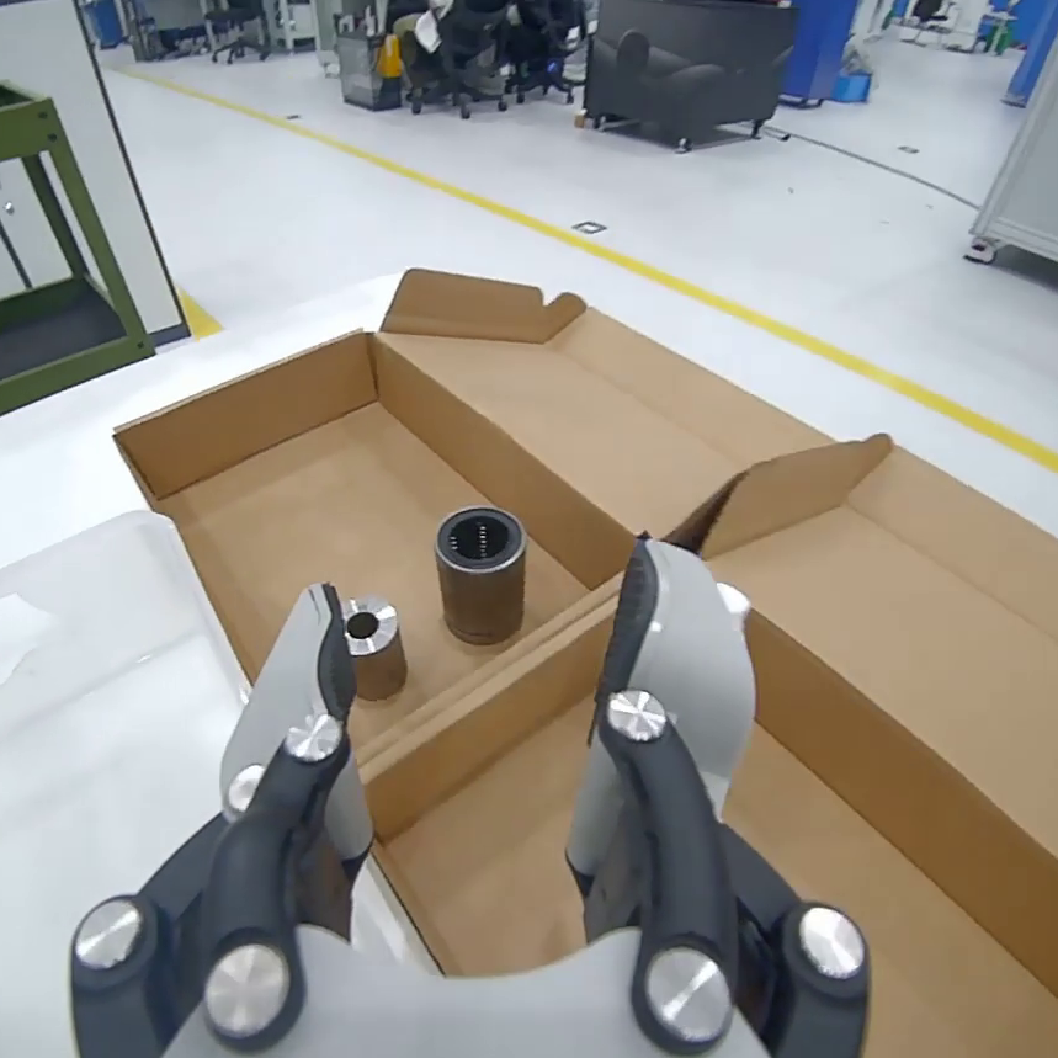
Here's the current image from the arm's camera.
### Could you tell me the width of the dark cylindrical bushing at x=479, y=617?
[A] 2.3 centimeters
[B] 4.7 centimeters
[B]

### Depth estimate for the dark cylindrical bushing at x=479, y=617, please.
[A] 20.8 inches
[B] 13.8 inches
[B]

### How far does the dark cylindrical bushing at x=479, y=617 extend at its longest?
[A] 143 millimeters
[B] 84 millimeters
[B]

